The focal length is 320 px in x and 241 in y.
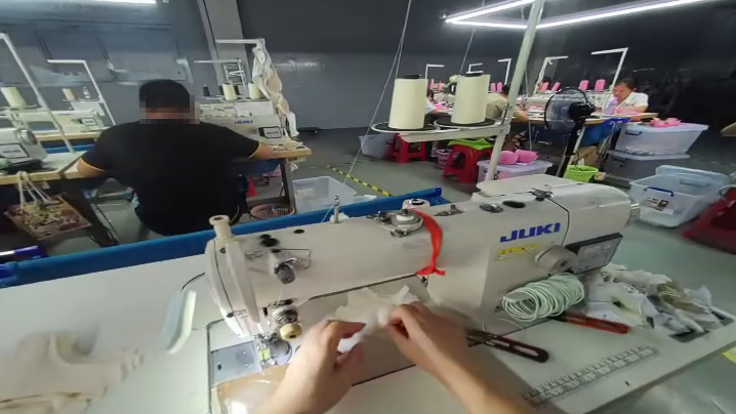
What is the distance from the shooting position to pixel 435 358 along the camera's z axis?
13.31 inches

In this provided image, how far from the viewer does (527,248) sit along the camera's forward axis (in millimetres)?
412

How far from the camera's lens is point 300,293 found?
31.5 cm

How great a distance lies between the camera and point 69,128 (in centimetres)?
262.1

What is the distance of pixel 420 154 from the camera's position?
412.7 cm

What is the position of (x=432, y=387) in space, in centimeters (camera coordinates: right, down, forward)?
(8.9, 33.2, 42.9)

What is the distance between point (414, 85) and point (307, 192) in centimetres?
194.7

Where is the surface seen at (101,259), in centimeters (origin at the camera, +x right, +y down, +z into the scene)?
(-55.9, 14.8, 63.6)

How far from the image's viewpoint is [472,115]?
0.63m

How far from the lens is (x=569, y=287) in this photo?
0.44 m

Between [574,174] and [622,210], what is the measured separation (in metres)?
3.00

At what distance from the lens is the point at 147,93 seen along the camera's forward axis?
1249 millimetres

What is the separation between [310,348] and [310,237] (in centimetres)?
14.9

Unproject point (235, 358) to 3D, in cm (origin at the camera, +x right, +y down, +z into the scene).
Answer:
(-16.9, 25.6, 38.4)

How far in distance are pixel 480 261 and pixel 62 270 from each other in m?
0.79

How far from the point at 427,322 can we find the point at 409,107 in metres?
0.45

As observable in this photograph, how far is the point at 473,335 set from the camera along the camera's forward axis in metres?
0.42

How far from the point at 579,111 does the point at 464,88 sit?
2.45m
